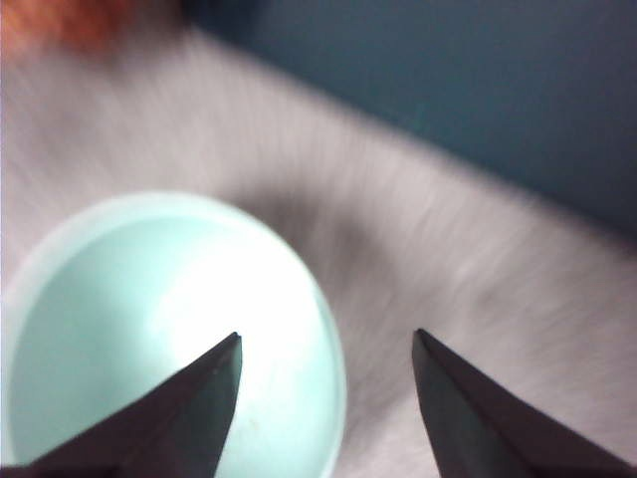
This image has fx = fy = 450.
Suppose you drive the end effector forward by 2 inches. Would you still come up short of the bowl seen at x=146, y=278? Write 1 for yes and 0 for no.
1

How far does the bowl seen at x=146, y=278 sit to either side of the jaws?
2.9 inches to the left

